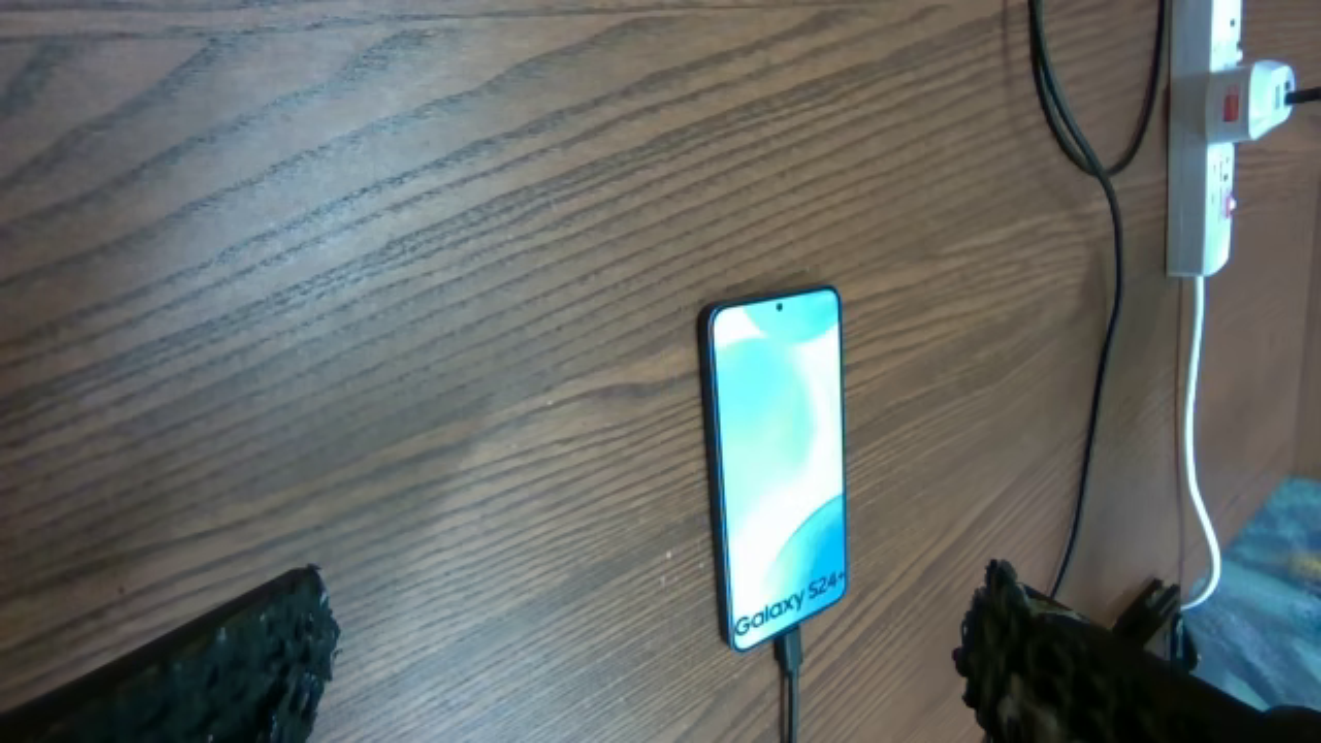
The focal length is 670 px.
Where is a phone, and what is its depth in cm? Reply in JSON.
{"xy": [772, 337], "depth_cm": 28.3}
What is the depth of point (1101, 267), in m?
0.46
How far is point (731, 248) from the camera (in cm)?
27.6
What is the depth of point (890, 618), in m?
0.38
